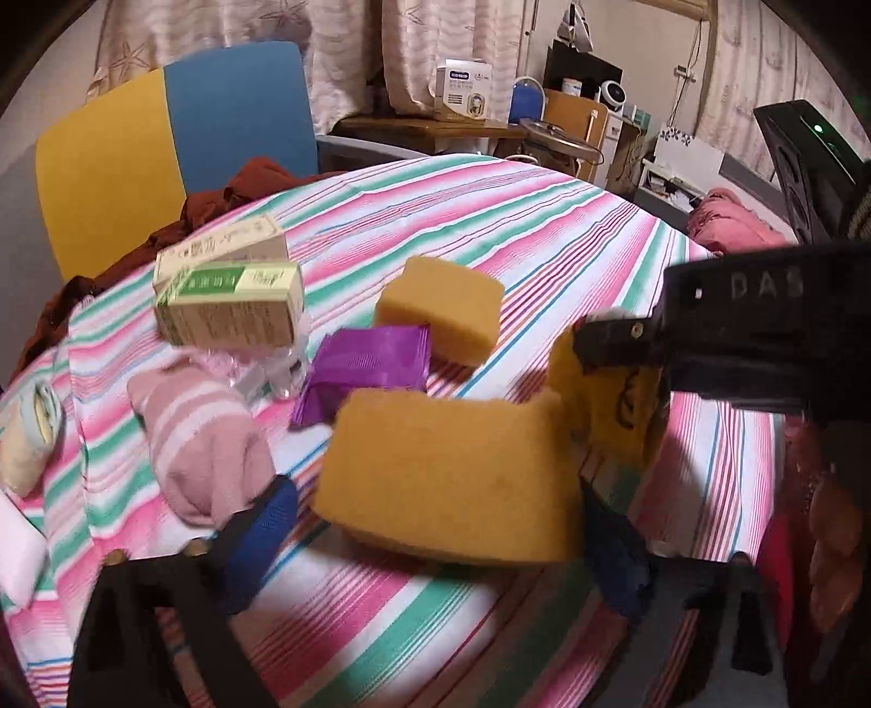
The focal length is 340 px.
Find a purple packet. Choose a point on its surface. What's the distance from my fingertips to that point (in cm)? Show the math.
Where the fingertips would meet: at (427, 467), depth ≈ 13.1 cm
Purple packet: at (370, 371), depth ≈ 14.1 cm
Ahead = object depth − fingertip depth = 14.1 − 13.1 = 1.0 cm
Right of the fingertips ≈ -2.4 cm
Down from the fingertips ≈ -3.9 cm
Total distance = √(ahead² + right² + down²) = √(1.0² + (-2.4)² + (-3.9)²) = 4.7 cm
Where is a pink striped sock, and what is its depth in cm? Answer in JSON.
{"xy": [202, 441], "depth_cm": 9.8}
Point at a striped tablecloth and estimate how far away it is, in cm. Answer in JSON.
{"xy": [490, 229], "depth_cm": 30.8}
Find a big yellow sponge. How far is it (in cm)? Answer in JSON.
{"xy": [447, 474], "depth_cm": 8.8}
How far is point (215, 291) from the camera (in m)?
0.12
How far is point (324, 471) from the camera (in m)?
0.09
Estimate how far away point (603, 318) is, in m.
0.12
